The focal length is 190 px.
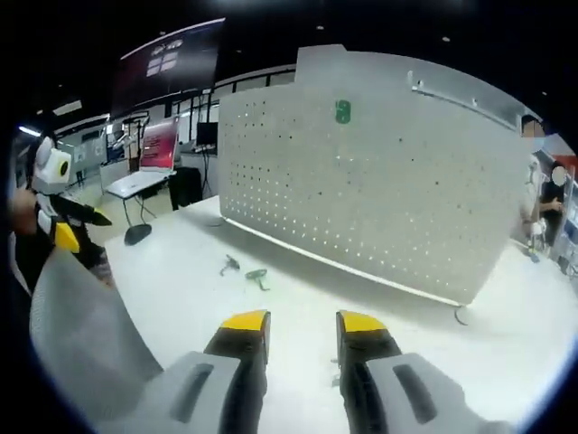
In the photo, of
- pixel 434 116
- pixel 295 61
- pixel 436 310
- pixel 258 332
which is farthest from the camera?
pixel 295 61

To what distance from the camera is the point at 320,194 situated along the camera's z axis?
1.205ft

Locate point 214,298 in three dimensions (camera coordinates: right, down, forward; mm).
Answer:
(-150, 134, 290)

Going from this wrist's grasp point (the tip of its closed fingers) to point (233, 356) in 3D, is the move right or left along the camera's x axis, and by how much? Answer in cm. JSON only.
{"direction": "left", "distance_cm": 3.6}

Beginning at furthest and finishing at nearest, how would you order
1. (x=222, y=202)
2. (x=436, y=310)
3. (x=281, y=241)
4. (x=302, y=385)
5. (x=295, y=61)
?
(x=295, y=61), (x=222, y=202), (x=281, y=241), (x=436, y=310), (x=302, y=385)

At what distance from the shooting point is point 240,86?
3.556 m

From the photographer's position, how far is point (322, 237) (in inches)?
15.73

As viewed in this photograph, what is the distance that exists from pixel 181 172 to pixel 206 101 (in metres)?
3.424

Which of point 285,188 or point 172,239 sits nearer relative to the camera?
point 285,188

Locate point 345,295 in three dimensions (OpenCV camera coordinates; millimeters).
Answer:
(84, 137, 332)

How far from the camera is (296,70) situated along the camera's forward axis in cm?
237.7

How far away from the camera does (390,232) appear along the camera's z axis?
1.054 ft

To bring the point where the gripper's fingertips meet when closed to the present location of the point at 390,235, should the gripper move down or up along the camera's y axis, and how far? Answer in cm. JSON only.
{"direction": "up", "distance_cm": 3.0}

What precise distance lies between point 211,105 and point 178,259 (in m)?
5.426

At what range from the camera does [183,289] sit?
11.52 inches

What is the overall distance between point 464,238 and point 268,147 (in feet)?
1.414

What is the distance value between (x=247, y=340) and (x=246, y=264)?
0.335m

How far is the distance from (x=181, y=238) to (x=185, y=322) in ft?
0.903

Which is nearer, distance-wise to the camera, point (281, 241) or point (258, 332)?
point (258, 332)

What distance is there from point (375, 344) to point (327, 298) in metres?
0.273

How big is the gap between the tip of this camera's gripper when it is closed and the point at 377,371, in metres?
0.083

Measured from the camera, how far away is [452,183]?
9.24 inches

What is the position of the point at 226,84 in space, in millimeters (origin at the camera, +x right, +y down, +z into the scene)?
(-1903, -3511, 3678)

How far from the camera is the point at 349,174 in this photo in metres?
0.323

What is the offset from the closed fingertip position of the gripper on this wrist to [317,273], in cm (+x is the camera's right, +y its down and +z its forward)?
(2.3, 5.1, 25.5)

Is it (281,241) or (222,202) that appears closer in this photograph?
(281,241)

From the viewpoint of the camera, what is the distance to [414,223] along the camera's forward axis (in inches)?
11.51
